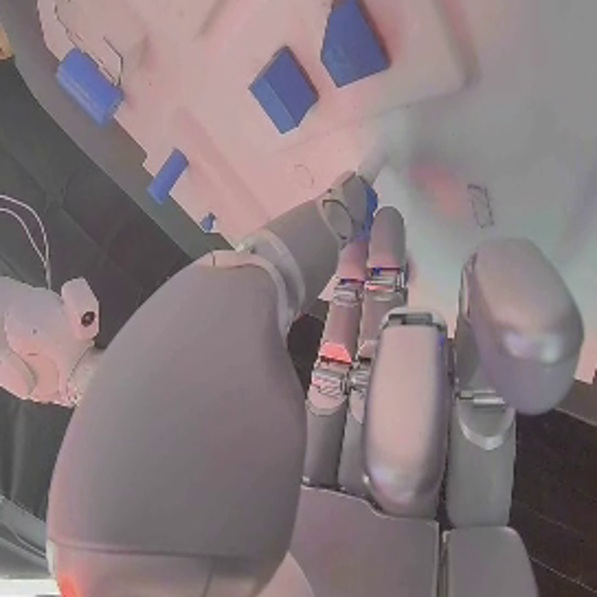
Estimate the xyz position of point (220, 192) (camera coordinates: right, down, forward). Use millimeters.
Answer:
(-67, -75, 248)

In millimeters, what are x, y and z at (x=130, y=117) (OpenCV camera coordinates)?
(-171, -153, 258)

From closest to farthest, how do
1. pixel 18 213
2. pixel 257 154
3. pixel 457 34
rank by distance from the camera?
1. pixel 457 34
2. pixel 257 154
3. pixel 18 213

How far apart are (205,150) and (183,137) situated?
22 mm

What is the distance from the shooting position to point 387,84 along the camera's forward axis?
93mm

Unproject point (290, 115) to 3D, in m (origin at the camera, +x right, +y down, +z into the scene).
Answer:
(-0.003, -0.057, 0.108)

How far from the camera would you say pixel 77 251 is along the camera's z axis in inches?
40.56

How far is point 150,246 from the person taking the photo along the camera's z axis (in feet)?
3.903

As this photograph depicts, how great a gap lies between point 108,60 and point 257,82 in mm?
141

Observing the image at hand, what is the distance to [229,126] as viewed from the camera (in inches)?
6.98

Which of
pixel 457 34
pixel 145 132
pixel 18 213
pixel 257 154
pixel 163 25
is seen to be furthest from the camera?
pixel 18 213

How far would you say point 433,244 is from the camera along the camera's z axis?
0.149 meters

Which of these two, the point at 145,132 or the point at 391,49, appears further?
the point at 145,132

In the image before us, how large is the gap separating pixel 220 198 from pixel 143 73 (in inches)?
4.28

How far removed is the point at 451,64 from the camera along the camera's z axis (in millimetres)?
75

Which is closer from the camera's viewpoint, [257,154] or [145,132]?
[257,154]

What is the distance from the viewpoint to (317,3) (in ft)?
0.273

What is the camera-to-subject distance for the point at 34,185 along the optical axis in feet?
2.996

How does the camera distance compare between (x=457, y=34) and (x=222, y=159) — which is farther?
(x=222, y=159)

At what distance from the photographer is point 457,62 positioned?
75 millimetres

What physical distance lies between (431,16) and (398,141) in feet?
0.167

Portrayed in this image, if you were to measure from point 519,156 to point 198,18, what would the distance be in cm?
14.3

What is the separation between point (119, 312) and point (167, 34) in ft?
3.929
